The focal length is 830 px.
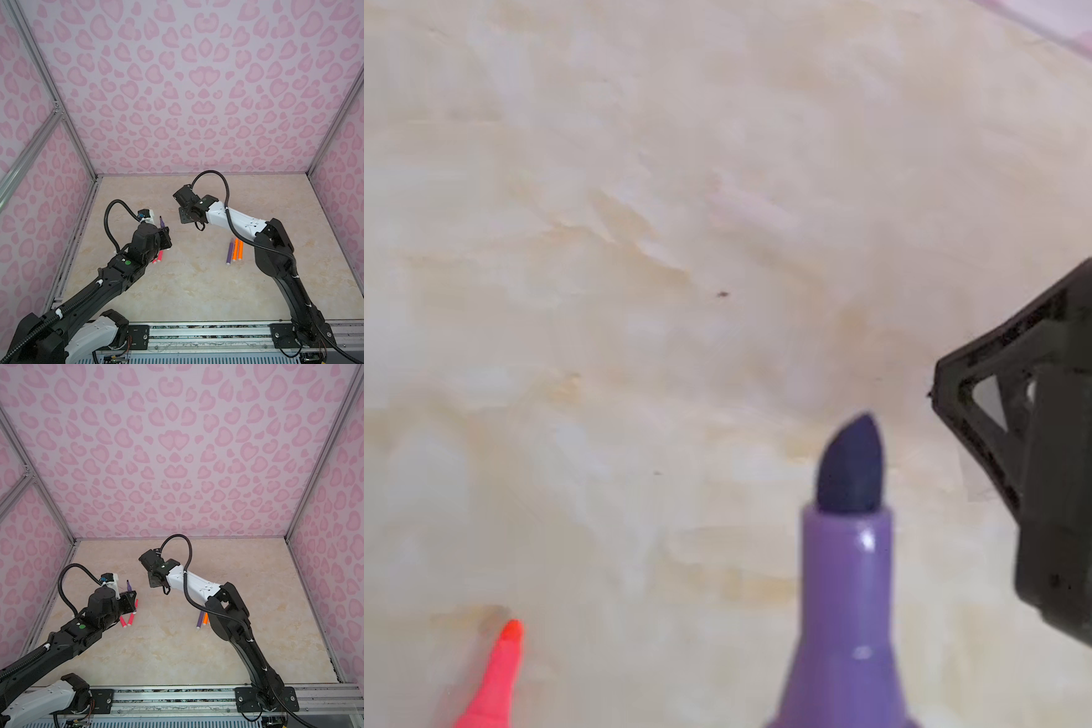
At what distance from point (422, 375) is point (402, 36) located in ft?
0.425

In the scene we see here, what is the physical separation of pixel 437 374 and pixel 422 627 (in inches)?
2.88

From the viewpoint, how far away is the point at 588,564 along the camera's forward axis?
26.1cm

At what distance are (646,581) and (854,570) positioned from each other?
0.208m

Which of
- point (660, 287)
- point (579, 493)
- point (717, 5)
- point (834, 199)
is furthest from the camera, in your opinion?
point (717, 5)

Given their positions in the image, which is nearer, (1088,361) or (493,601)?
(1088,361)

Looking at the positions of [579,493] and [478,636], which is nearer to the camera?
[478,636]

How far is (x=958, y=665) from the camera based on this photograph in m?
0.289

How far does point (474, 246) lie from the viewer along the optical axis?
0.975 feet

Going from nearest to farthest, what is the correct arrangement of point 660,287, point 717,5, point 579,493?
point 579,493, point 660,287, point 717,5

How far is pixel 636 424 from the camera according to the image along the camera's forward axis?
11.33 inches

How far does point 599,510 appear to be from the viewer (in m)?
0.270

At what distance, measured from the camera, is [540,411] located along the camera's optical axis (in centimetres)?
27.8

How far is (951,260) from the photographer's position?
1.256 ft

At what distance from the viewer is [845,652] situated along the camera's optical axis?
65 mm

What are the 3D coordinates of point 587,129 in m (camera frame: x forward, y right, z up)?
(0.337, -0.053, 0.084)

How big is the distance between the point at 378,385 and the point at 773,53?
0.234 meters

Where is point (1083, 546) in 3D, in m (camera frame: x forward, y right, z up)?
(0.137, 0.062, -0.030)

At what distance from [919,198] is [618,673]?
24.8cm

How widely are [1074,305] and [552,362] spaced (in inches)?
7.39

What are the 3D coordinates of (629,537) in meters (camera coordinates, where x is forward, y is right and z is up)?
(0.269, -0.030, -0.052)

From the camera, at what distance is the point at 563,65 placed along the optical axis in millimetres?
348

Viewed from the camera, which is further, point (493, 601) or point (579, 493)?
point (579, 493)
